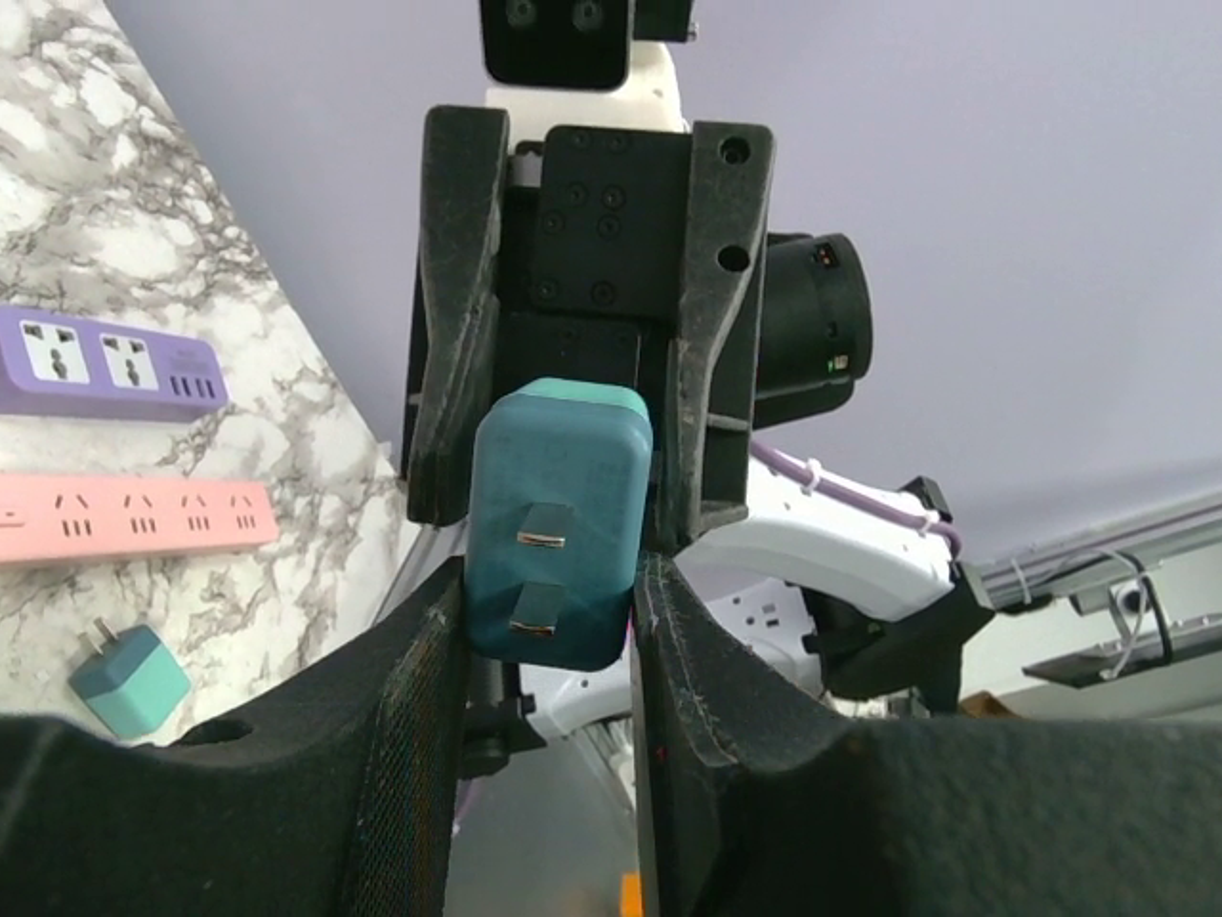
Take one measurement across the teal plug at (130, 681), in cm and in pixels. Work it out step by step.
Actual size ~ 4.9 cm
Opposite edges: (100, 650), (167, 718)
Size in the image = sqrt((167 - 100)**2 + (718 - 650)**2) = 95 px
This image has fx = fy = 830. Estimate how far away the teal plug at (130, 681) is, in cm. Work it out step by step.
Depth = focal length * actual size / size in the image = 830 * 4.9 / 95 = 42.8 cm
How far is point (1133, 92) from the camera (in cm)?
64.2
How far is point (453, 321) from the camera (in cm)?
18.5
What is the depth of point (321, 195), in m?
0.74
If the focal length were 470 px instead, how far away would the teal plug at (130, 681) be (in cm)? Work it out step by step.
Depth = focal length * actual size / size in the image = 470 * 4.9 / 95 = 24.2 cm
